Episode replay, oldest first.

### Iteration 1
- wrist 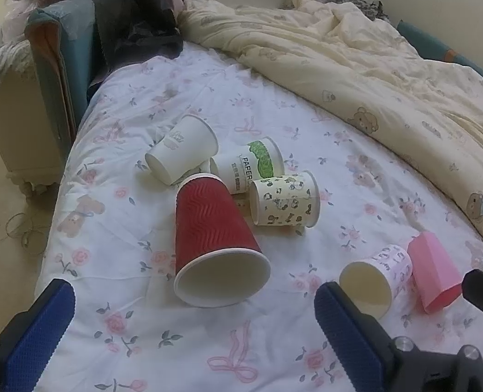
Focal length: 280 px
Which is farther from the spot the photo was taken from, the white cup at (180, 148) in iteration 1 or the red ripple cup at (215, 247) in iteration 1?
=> The white cup
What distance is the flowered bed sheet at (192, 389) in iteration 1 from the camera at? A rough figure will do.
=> Approx. 0.20 m

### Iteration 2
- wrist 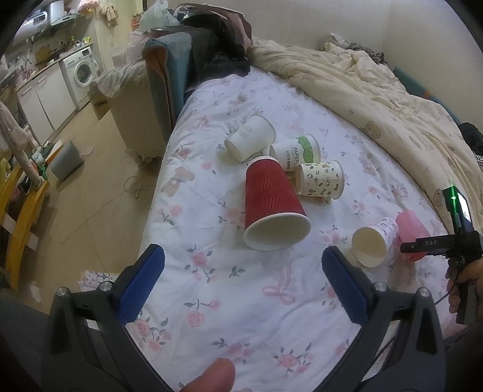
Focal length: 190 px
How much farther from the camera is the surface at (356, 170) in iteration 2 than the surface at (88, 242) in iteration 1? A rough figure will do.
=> 0.11 m

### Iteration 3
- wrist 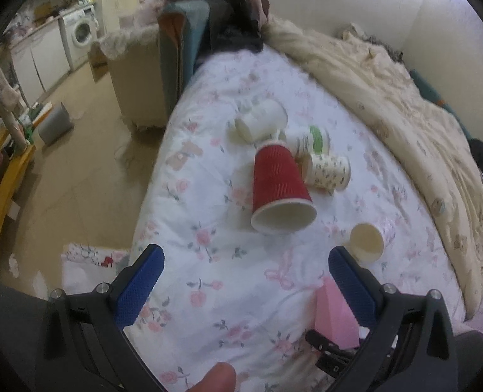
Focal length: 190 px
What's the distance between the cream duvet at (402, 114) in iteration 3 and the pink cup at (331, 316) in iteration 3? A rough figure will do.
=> Approx. 0.72 m

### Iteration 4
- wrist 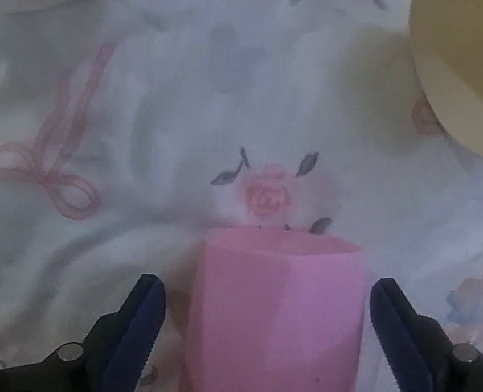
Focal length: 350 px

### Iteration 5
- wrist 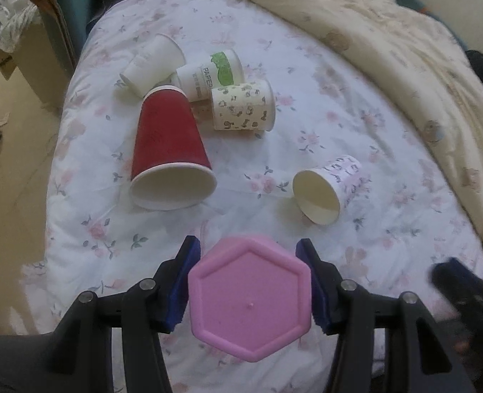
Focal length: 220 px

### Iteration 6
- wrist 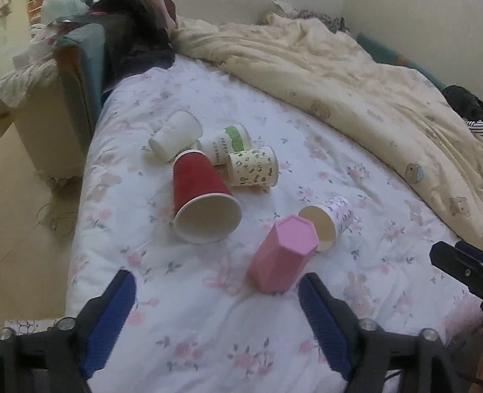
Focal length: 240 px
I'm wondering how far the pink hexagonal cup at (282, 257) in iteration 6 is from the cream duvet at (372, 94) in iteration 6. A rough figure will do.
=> Approx. 0.80 m
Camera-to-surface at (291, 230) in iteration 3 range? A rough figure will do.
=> Approx. 0.28 m
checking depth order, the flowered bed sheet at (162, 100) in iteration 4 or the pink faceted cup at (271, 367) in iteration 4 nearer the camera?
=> The pink faceted cup
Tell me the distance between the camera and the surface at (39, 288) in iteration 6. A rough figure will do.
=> Approx. 0.61 m
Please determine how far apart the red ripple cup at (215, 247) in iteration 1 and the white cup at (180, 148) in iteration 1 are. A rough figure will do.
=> Approx. 0.17 m
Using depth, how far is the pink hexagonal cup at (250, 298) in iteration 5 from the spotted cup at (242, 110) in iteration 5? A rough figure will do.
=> Approx. 0.21 m
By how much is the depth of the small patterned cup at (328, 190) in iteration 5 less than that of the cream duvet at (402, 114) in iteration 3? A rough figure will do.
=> 0.27 m
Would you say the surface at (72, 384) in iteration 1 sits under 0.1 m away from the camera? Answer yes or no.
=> No
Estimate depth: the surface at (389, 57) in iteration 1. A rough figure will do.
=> Approx. 0.86 m
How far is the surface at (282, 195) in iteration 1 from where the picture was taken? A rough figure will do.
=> Approx. 0.32 m
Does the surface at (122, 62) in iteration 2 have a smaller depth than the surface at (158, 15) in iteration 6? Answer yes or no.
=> Yes
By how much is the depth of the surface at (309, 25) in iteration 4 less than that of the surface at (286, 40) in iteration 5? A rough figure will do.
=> 0.27 m
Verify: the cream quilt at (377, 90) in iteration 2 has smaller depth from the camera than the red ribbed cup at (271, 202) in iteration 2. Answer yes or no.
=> No
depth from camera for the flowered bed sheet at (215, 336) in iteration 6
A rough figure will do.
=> Approx. 0.24 m
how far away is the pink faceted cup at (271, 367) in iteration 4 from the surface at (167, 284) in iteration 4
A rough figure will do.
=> Approx. 0.06 m
